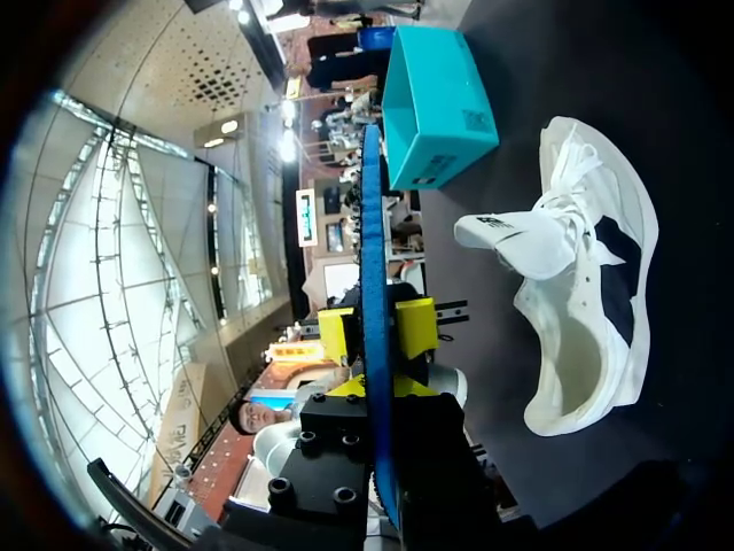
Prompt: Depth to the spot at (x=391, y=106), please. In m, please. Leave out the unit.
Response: 0.603

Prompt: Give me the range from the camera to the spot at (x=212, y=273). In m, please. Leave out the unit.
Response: 4.758

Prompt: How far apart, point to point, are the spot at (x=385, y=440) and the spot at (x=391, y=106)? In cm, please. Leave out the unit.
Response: 80.1

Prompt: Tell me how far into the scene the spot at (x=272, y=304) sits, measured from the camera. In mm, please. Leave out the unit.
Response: 6325

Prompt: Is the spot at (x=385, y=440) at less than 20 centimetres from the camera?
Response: yes

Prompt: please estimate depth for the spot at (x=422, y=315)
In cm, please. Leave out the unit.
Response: 11.4

